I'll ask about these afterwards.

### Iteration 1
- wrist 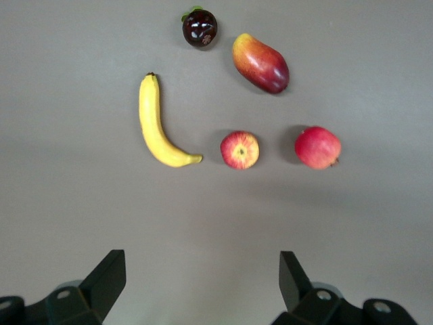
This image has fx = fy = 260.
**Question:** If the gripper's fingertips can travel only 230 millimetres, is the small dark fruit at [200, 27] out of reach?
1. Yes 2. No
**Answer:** 1. Yes

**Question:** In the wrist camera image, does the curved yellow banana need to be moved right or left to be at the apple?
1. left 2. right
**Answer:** 2. right


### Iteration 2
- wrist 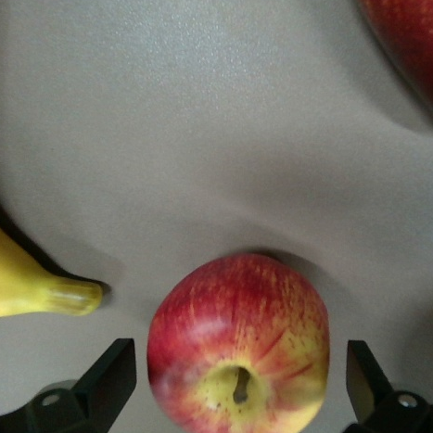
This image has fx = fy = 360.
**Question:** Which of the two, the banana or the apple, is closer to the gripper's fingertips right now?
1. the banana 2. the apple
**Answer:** 2. the apple

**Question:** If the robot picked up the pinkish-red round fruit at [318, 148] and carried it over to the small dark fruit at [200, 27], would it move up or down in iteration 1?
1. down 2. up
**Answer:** 2. up

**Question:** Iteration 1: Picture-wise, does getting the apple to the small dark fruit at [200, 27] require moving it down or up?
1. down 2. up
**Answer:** 2. up

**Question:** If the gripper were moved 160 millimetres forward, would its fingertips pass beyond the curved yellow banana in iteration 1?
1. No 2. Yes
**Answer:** 1. No

